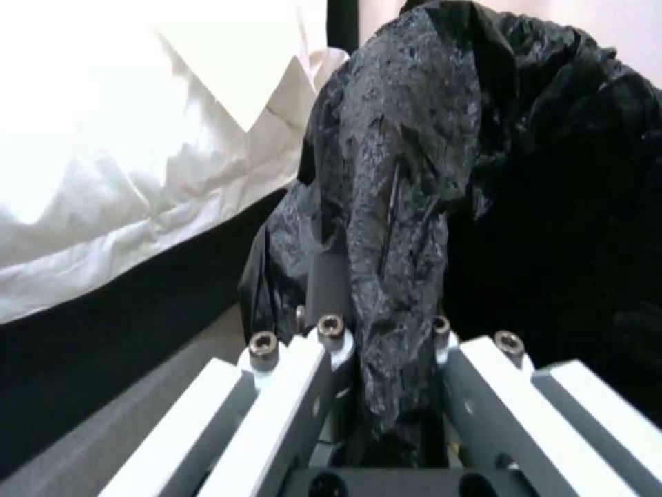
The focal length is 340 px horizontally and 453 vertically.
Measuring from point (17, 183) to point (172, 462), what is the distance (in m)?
0.287

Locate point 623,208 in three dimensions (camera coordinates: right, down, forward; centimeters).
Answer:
(16.5, -1.6, 18.7)

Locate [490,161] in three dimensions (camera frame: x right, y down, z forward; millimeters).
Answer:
(75, -30, 156)

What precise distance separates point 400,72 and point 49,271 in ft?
1.077

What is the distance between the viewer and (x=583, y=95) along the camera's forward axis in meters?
0.164

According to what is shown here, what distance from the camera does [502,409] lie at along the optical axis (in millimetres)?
71

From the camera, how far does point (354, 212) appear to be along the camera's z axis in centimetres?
10.7

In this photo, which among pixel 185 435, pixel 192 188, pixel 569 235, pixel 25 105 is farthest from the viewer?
pixel 192 188

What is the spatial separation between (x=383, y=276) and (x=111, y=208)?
329mm

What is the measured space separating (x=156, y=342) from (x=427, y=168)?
42.5cm

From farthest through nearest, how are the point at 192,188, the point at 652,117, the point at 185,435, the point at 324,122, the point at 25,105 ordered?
the point at 192,188, the point at 25,105, the point at 652,117, the point at 324,122, the point at 185,435

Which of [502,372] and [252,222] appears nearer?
[502,372]

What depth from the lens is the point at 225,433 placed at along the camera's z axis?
7.6 cm

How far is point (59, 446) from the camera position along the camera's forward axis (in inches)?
13.35

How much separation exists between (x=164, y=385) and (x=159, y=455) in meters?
0.435

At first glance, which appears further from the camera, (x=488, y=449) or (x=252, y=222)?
(x=252, y=222)

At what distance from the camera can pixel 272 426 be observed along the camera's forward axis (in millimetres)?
70

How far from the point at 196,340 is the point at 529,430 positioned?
497mm

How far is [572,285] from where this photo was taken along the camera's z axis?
8.44 inches

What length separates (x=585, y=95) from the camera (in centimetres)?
16.4

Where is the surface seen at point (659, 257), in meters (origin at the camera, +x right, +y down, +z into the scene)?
(0.173, 0.004, 0.175)

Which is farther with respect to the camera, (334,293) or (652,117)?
(652,117)

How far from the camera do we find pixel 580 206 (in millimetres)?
192
